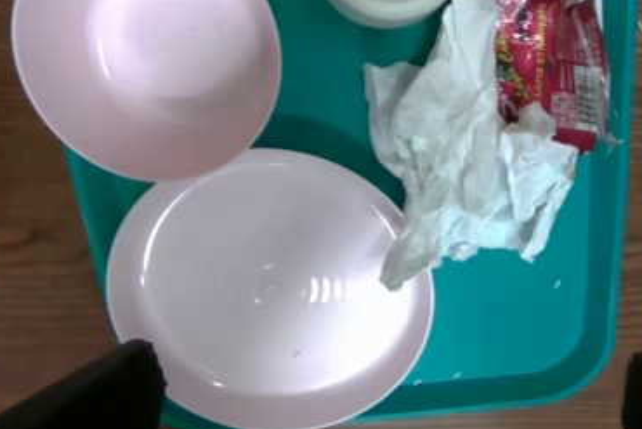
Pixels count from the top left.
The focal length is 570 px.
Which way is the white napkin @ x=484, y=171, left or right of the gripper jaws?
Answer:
right
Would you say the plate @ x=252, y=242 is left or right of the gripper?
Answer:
left
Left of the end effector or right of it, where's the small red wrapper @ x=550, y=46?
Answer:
right
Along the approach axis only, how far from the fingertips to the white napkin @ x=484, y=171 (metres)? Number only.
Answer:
0.183
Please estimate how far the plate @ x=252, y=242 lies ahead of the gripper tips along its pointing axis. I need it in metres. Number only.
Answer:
0.209
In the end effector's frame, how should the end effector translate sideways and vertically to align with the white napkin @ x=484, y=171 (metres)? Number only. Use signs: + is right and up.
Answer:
[0.045, -0.052]
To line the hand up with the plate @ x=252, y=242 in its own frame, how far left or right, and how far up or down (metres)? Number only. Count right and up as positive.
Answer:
[-0.084, -0.111]
